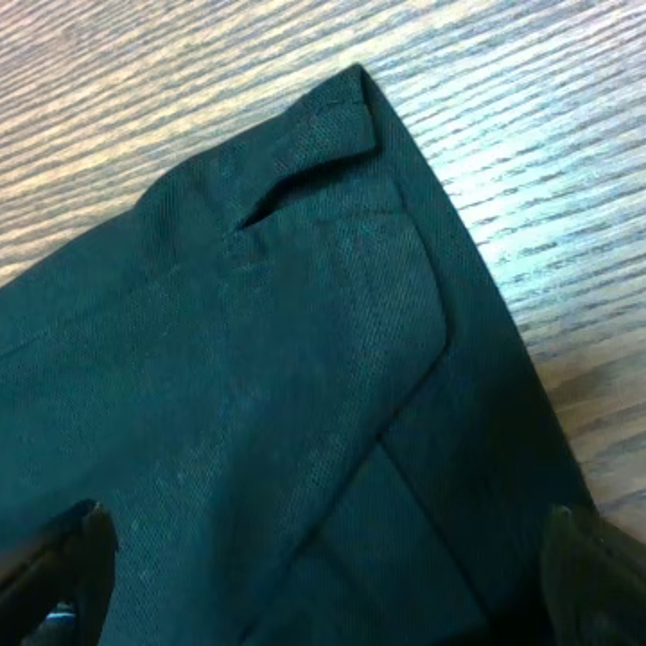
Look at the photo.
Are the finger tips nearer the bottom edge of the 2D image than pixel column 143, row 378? Yes
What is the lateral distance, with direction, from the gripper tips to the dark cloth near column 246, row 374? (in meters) 0.021 m to the left
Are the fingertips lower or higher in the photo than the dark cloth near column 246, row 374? Lower
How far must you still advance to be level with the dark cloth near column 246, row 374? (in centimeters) Roughly 5.8 cm
